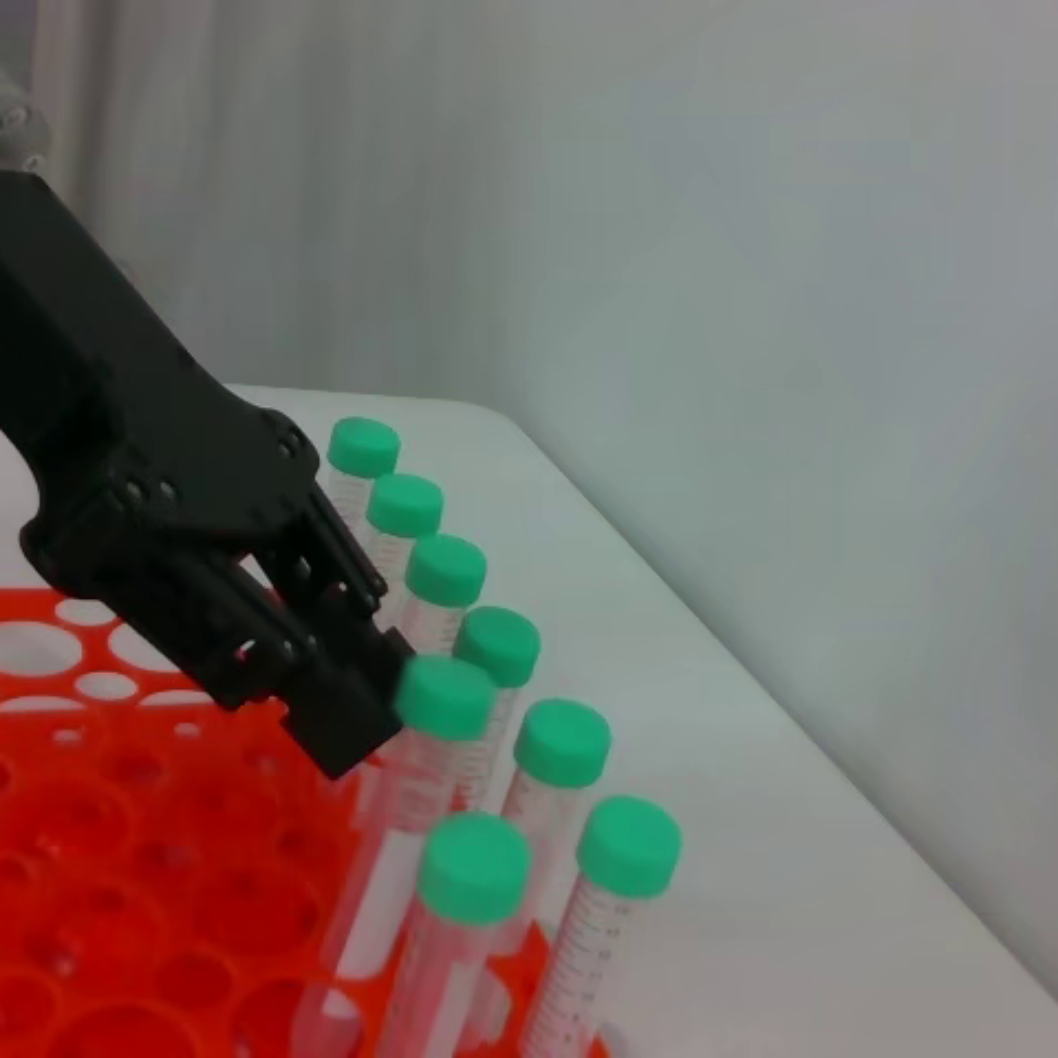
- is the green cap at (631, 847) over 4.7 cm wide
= no
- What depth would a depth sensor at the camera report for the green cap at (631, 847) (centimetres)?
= 26.5
